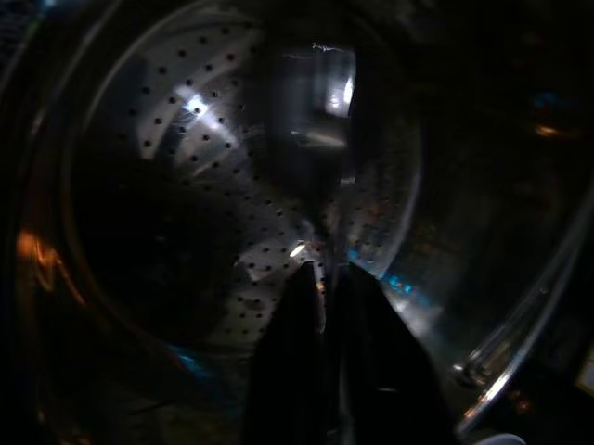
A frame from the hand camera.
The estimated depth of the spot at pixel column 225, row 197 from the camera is 23.7 centimetres.
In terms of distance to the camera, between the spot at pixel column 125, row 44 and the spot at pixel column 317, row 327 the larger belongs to the spot at pixel column 125, row 44.
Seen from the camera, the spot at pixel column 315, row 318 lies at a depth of 8.1 centimetres.
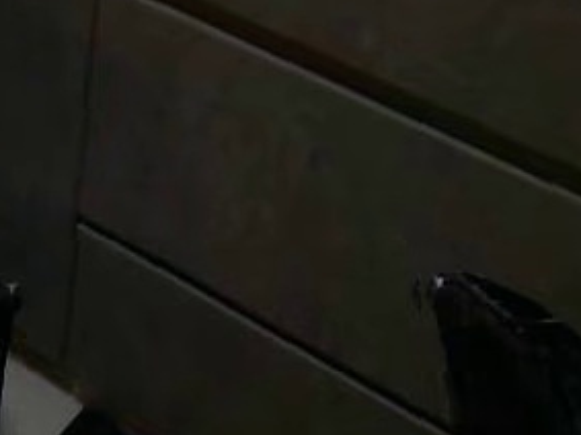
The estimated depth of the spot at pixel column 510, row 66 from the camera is 45.1 centimetres.
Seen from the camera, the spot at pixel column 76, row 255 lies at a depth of 71.2 centimetres.
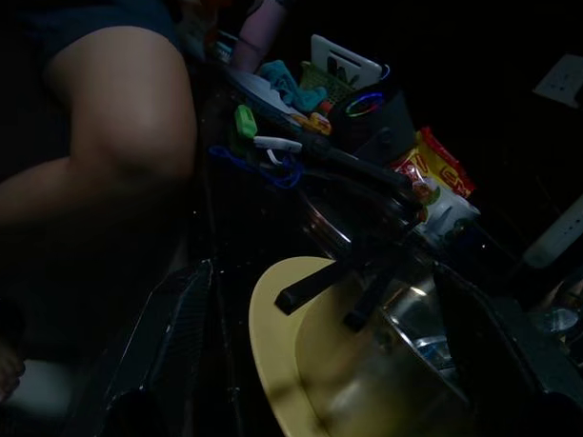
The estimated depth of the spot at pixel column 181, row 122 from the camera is 40.1 centimetres.
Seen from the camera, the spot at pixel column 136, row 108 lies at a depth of 37.8 centimetres.
